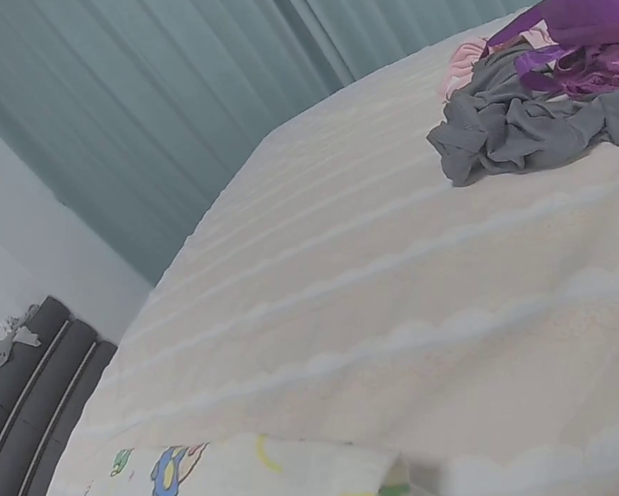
1. Tell me the distance from the viewpoint to the spot at pixel (579,52). Tell me briefly.
The depth at the spot at pixel (579,52) is 234 millimeters.
2. Tell me the distance from the viewpoint to the spot at pixel (244,423). Tell me briefly.
The depth at the spot at pixel (244,423) is 207 millimeters.
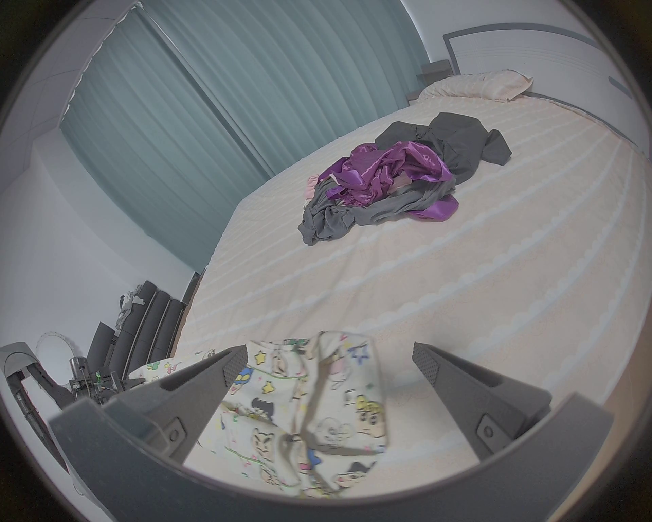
3. Tell me the distance from the viewpoint to the spot at pixel (404,355). Tell me briefly.
The depth at the spot at pixel (404,355) is 174 millimeters.
4. Tell me the distance from the viewpoint to the spot at pixel (205,221). Tell me briefly.
The depth at the spot at pixel (205,221) is 1596 millimeters.
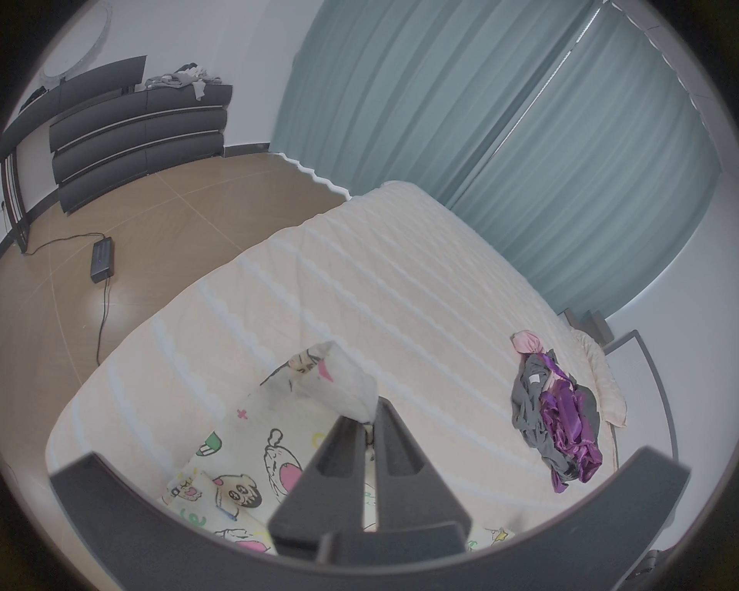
5. Tell me the distance from the viewpoint to the spot at pixel (236,251). Tell me briefly.
The depth at the spot at pixel (236,251) is 759 millimeters.
6. Tell me the distance from the viewpoint to the spot at pixel (490,367). Tell me briefly.
The depth at the spot at pixel (490,367) is 369 millimeters.
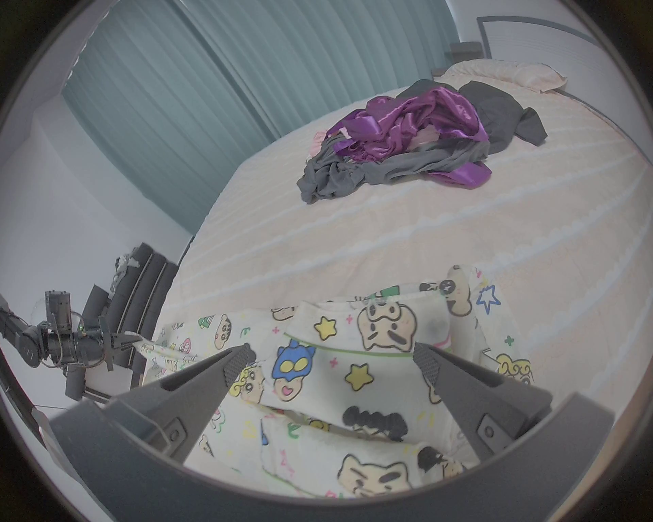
7. Tell me the distance from the viewpoint to the spot at pixel (172,205). Tell me briefly.
The depth at the spot at pixel (172,205) is 1544 millimeters.
8. Tell me the distance from the viewpoint to the spot at pixel (444,273). Tell me briefly.
The depth at the spot at pixel (444,273) is 152 millimeters.
